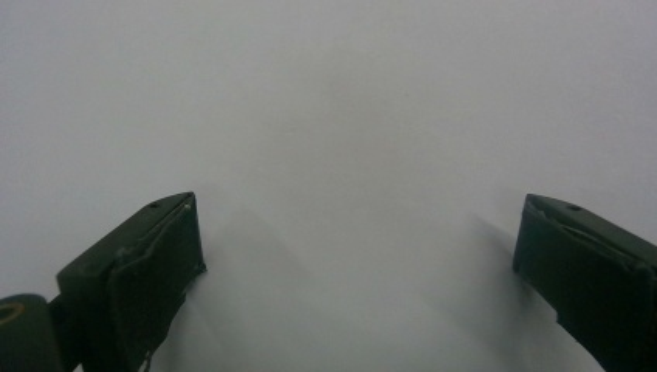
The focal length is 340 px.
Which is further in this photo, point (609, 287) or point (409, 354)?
point (409, 354)

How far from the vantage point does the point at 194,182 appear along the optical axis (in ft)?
0.383

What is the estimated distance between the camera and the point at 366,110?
0.414ft

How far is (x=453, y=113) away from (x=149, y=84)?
0.119 metres

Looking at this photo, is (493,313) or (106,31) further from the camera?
(106,31)

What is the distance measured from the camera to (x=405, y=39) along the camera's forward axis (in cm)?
14.4

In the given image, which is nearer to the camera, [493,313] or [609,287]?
[609,287]

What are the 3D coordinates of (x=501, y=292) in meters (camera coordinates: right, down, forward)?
(0.054, 0.033, 0.104)

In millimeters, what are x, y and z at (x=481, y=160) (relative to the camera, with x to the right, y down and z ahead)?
(53, -9, 117)

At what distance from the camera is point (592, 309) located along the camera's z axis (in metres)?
0.064

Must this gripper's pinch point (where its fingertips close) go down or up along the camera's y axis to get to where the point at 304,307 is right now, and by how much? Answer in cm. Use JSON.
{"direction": "down", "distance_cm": 3.0}

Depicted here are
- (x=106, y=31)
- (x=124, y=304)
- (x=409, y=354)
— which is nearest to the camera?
(x=124, y=304)

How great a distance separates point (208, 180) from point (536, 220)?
0.324ft

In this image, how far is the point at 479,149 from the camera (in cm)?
11.9

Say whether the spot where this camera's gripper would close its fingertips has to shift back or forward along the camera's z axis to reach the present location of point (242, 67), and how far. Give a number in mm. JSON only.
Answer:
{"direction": "forward", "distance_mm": 23}

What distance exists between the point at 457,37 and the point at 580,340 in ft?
0.401

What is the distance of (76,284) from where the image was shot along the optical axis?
0.177ft

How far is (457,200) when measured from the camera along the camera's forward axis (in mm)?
110

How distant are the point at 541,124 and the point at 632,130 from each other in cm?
3.3

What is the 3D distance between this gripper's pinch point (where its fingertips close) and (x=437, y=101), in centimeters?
5.3

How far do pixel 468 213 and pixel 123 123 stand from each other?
0.128 m

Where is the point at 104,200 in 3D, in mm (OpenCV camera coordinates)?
(-74, 5, 111)

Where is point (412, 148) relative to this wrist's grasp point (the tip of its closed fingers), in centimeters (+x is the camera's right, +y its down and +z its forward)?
(2.1, -2.0, 0.6)

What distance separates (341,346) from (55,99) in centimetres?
14.0

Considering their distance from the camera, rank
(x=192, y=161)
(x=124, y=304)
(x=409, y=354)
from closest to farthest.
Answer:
(x=124, y=304), (x=409, y=354), (x=192, y=161)

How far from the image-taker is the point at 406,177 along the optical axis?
0.120 metres

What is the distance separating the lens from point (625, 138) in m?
0.121
